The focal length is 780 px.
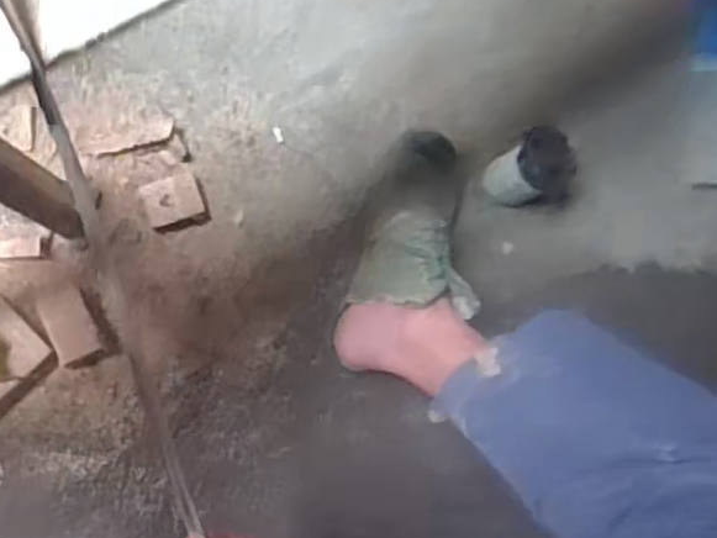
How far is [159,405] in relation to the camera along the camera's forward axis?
76.7 centimetres

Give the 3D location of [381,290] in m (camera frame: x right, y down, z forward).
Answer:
(0.018, 0.024, 0.783)

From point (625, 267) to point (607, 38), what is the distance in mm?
250

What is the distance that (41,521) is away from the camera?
704mm

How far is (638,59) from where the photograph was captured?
3.240 ft

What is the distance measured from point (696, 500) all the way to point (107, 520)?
517 millimetres

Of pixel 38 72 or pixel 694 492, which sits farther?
pixel 694 492

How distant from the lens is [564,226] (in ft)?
3.090

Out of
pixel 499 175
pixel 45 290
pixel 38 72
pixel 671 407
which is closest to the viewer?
pixel 38 72

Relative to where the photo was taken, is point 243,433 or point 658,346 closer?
point 243,433

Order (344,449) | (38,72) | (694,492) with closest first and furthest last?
(38,72) < (694,492) < (344,449)

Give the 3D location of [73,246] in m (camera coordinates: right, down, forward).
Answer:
(-0.288, -0.024, 0.764)

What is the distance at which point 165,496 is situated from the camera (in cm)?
75.1

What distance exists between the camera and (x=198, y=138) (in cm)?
82.3

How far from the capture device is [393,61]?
0.918 metres

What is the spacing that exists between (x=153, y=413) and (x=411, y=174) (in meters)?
0.353

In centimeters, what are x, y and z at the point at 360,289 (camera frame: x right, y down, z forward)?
(-0.2, 2.3, 80.4)

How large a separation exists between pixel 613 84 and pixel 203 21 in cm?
46.0

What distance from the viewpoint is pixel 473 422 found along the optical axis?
658 mm

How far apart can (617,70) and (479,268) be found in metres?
0.269

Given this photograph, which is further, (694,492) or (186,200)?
(186,200)

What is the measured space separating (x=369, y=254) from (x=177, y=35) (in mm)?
307

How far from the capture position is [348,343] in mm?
794
